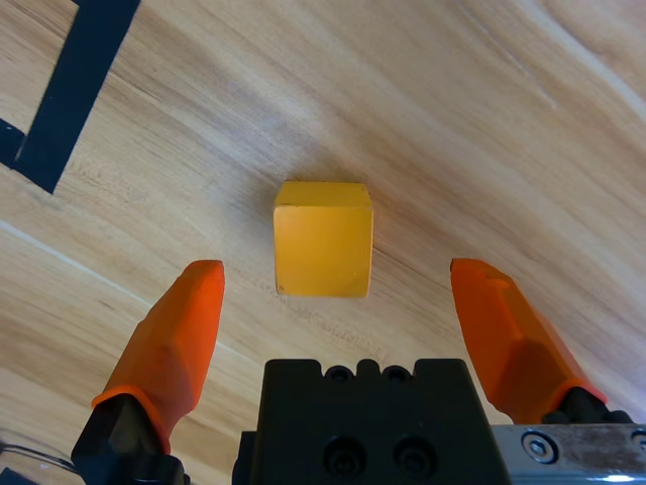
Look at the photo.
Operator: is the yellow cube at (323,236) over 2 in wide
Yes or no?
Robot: no
